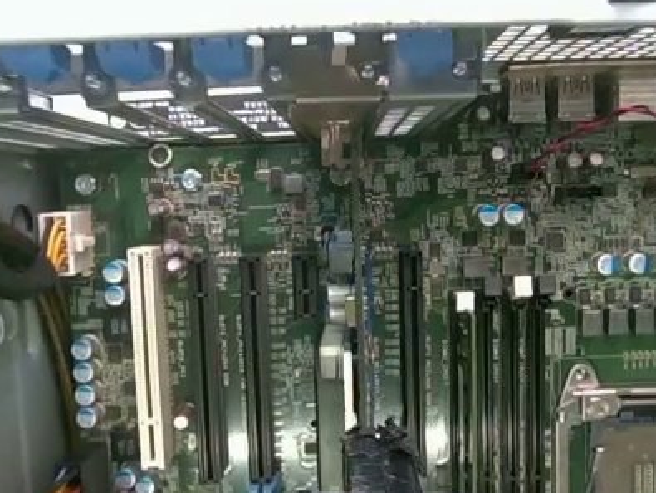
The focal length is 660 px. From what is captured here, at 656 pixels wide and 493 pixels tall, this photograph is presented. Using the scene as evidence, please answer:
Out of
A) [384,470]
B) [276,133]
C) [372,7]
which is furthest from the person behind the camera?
[276,133]

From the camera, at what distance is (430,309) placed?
0.843 ft

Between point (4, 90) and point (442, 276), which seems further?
point (442, 276)

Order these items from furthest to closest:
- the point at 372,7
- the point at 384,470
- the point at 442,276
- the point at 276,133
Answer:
1. the point at 442,276
2. the point at 276,133
3. the point at 384,470
4. the point at 372,7

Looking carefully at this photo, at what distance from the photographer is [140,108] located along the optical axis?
6.37 inches

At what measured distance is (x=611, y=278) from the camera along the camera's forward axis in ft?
0.83

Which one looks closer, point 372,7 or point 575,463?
point 372,7

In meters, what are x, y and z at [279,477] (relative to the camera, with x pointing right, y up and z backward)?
(-0.019, -0.093, -0.264)

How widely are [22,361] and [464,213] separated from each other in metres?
0.17

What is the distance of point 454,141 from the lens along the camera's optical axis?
253 mm

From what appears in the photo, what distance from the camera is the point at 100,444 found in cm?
26.1

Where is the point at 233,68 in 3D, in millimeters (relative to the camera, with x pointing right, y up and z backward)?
(-20, 37, -137)

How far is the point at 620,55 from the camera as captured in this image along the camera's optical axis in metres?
0.21

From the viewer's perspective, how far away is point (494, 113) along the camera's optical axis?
0.816ft

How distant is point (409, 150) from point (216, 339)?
0.11m

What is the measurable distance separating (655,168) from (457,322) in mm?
96

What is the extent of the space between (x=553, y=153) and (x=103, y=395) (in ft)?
0.66

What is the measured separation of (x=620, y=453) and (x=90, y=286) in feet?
0.73

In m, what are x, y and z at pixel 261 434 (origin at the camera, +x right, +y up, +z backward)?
(-0.027, -0.075, -0.262)

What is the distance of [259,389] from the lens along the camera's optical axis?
0.26 metres

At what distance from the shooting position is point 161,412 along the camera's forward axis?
0.829 feet

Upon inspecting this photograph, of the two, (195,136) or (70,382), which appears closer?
(195,136)

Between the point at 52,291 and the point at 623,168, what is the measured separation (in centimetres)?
22.5
